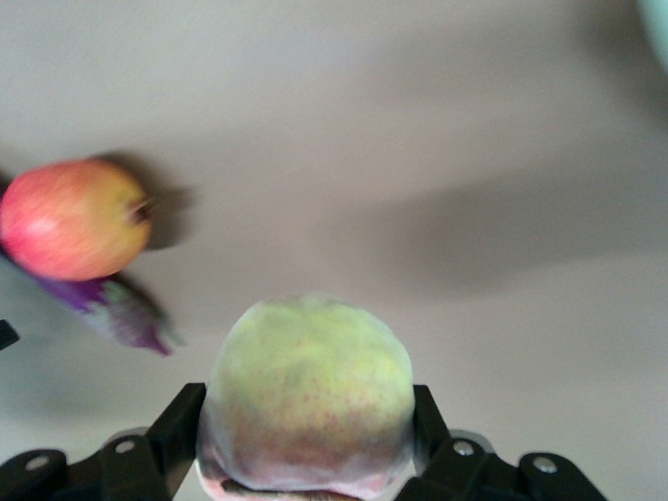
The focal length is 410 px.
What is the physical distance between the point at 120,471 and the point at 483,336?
0.267 meters

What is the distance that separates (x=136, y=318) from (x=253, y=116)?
189mm

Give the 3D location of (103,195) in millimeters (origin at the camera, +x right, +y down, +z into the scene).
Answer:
(-137, -33, 236)

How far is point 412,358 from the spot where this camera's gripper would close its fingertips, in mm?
184

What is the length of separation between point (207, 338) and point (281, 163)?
17.9 centimetres

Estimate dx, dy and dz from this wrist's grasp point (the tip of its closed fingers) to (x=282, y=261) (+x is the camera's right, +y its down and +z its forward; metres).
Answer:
(-0.029, -0.053, 0.135)

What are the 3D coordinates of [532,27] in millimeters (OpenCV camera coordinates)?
(99, -113, 202)

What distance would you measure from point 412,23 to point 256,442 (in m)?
0.207

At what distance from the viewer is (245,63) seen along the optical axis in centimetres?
23.0

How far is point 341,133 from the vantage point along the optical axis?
0.244 m

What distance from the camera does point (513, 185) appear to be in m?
0.245

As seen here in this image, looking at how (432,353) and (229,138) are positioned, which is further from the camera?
(432,353)

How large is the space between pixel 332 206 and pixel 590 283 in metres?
0.182

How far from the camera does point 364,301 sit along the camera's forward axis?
0.307m

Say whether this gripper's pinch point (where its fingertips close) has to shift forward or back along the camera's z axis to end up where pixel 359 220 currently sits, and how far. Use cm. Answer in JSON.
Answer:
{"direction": "forward", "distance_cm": 10.9}

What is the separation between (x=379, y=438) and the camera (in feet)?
0.373

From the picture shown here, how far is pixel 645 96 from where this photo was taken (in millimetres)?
211

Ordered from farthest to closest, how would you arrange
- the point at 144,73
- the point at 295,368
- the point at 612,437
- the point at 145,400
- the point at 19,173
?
the point at 145,400 > the point at 612,437 > the point at 19,173 > the point at 144,73 > the point at 295,368

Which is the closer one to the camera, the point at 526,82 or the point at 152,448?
the point at 152,448

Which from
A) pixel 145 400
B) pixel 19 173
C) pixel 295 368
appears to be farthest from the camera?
pixel 145 400

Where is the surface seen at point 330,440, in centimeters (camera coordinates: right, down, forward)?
(-0.2, 5.1, 10.8)

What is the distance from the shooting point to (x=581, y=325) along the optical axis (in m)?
0.290

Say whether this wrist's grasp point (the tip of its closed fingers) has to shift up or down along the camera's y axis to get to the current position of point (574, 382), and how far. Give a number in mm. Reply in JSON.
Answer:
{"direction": "down", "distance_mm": 44}

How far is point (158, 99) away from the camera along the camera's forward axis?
249 mm

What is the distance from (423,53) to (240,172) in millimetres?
133

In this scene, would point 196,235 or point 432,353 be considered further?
point 432,353

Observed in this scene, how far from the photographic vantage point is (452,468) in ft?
0.330
